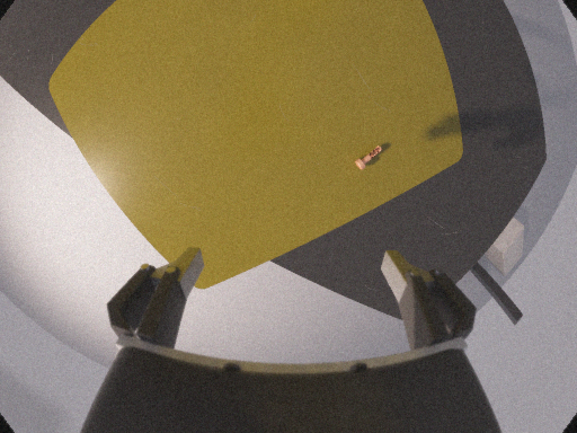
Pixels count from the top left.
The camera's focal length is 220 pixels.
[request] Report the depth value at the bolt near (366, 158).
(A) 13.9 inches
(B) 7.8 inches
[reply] (B)
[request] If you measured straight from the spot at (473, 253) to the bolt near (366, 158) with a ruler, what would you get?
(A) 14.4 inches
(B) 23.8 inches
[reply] (A)
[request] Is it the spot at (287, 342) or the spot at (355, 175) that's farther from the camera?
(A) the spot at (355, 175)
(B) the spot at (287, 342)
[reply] (B)
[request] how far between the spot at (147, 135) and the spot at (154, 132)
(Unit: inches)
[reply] 0.4 inches
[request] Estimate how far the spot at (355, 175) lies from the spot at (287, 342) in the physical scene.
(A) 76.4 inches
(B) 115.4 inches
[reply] (A)
